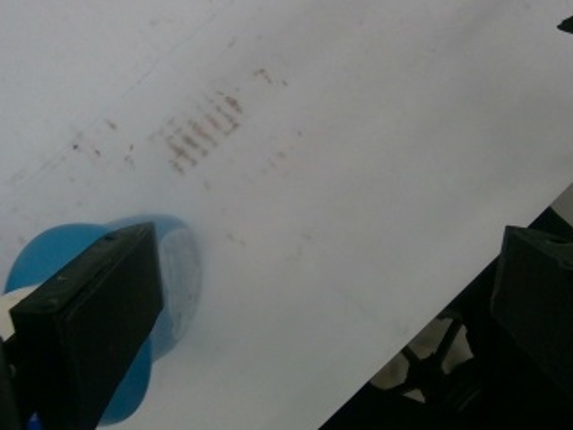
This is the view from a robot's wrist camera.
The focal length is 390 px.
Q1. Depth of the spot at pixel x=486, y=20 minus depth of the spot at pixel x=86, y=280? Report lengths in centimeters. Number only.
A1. 25.3

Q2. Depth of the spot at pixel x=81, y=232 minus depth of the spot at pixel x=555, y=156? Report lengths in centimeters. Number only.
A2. -18.6

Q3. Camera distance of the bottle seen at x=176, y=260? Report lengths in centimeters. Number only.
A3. 30.2

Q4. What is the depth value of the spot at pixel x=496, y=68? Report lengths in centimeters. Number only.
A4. 32.5

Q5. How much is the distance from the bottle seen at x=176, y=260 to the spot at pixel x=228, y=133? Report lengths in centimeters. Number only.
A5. 10.7

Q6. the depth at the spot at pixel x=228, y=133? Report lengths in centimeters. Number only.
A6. 30.6

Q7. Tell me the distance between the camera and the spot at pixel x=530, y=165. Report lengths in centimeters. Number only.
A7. 32.9

